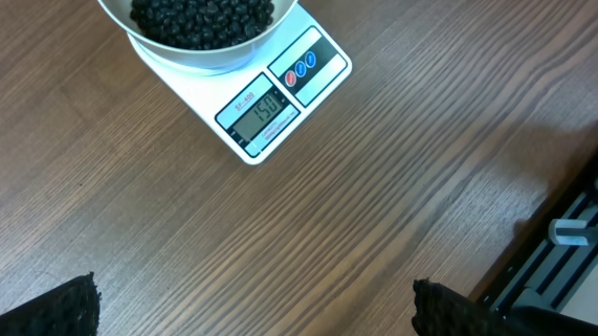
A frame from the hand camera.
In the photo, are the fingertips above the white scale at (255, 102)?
No.
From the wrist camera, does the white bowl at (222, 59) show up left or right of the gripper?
Looks like left.
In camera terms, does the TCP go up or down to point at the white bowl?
Needs to go up.
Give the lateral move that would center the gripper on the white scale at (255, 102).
Just about 0.9 cm left.
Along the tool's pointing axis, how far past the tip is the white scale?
About 25.5 cm.
